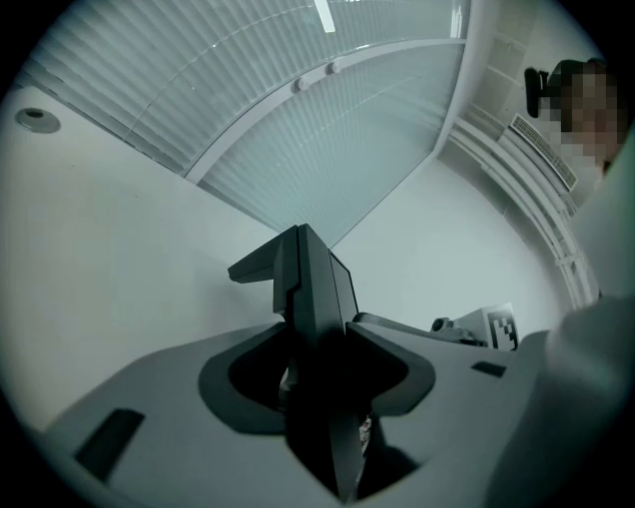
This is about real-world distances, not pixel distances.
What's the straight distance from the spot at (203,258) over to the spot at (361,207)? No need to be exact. ~40 in
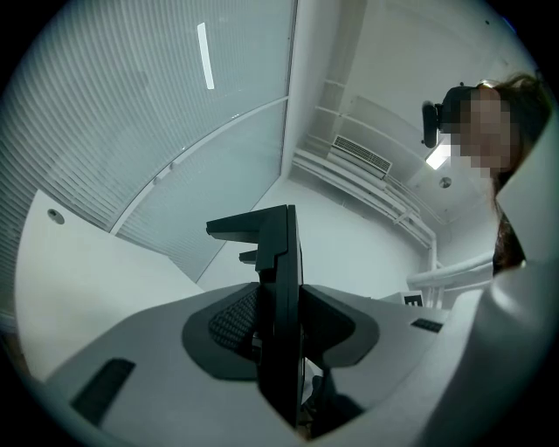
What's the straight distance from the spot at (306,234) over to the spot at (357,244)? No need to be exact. ~33 in
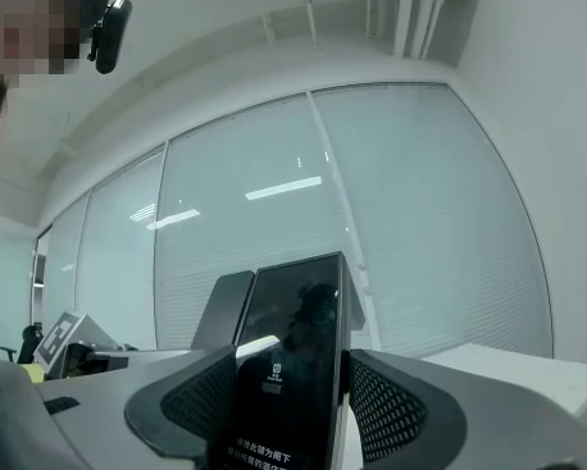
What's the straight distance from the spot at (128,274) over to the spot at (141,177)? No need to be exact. ~28 in
